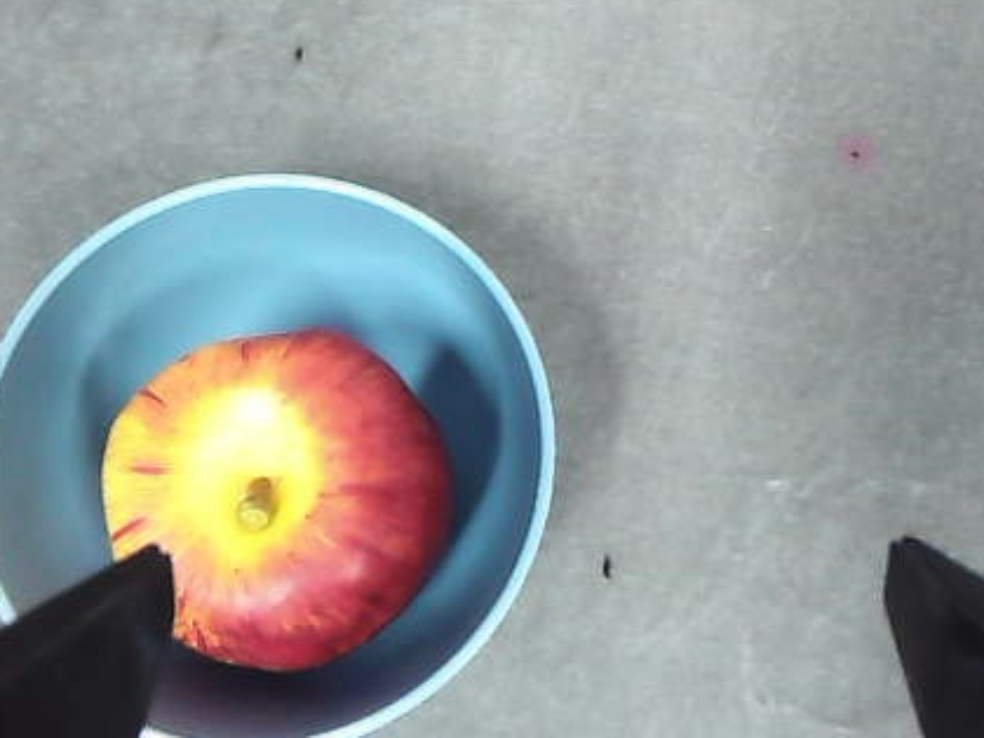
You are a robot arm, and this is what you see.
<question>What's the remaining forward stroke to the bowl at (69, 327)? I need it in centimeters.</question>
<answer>11.7 cm</answer>
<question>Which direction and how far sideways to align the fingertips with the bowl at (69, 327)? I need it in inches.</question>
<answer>4.1 in left</answer>
